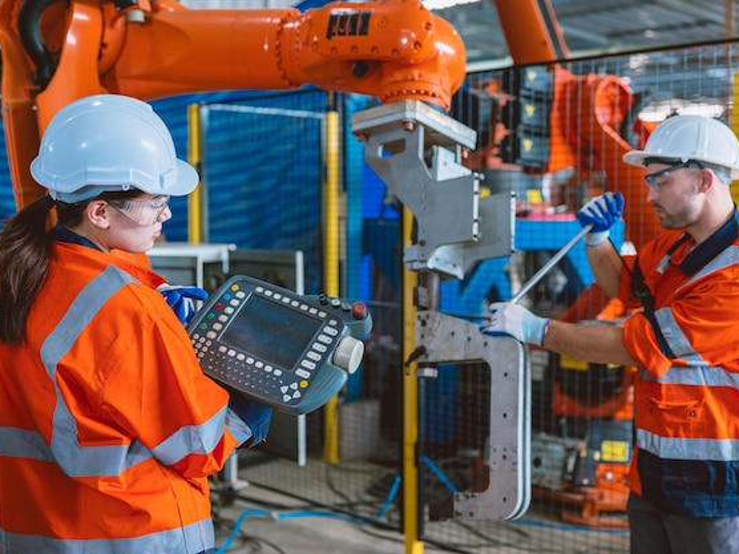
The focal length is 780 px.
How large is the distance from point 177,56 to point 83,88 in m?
0.39

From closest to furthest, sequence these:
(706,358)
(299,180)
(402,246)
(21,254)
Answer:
(21,254), (706,358), (402,246), (299,180)

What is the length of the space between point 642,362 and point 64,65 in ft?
7.98

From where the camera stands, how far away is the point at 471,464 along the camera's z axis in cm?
568

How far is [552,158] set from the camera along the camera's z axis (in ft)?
15.3

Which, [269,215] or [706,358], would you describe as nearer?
[706,358]

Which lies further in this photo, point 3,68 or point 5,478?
point 3,68

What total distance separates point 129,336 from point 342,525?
3673 millimetres

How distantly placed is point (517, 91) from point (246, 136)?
312 centimetres

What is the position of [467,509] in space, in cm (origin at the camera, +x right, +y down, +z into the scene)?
(36, 85, 287)

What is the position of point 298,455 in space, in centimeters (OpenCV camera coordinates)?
(-44, 111, 488)

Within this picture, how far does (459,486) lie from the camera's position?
18.0 ft

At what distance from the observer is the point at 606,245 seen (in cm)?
329

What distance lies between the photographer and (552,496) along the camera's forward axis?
16.1ft

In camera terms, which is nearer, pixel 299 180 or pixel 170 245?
pixel 170 245

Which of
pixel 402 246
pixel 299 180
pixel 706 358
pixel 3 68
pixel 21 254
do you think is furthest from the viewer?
pixel 299 180

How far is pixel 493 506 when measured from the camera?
2793mm

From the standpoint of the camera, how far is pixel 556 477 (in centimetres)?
484

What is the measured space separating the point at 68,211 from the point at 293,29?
1.45 metres

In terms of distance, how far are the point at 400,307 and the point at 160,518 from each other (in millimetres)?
2490

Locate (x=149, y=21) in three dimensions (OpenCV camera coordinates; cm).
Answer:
(-90, -105, 323)

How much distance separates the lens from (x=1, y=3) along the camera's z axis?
3114mm

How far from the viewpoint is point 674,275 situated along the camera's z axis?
9.55 ft
